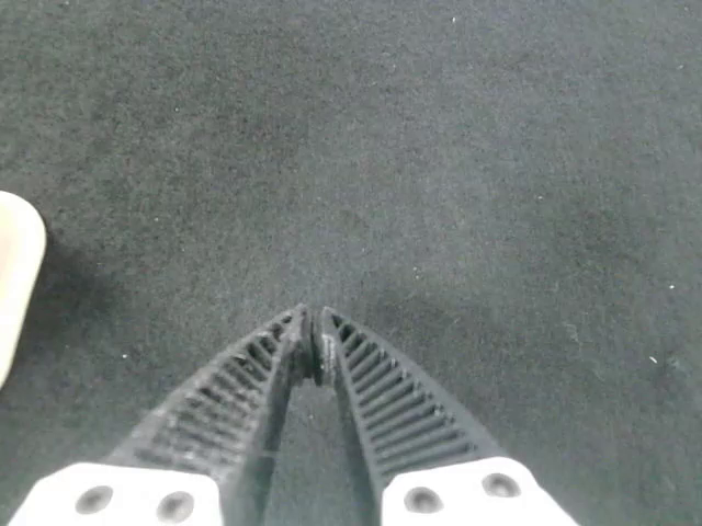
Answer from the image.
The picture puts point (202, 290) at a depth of 6.5 inches.
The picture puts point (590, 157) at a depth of 7.6 inches.
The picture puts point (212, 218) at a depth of 6.8 inches.
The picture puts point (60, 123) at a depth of 7.0 inches.
